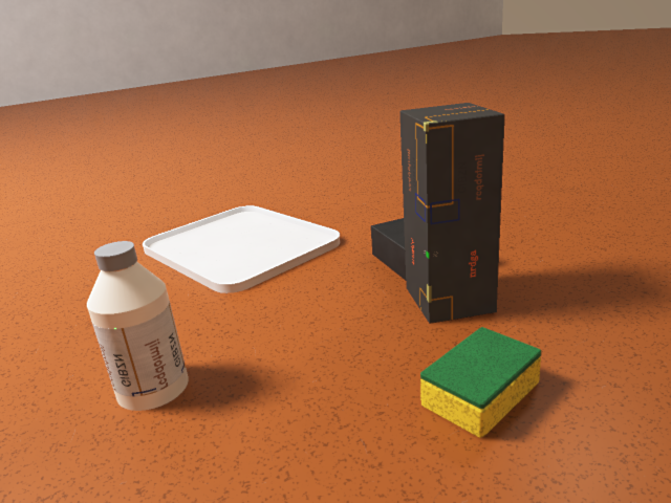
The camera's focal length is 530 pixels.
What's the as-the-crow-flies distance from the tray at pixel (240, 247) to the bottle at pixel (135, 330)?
340 mm
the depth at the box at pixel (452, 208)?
484 mm
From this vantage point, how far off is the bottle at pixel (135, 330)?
417 mm
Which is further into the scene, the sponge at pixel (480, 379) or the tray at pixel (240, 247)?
The tray
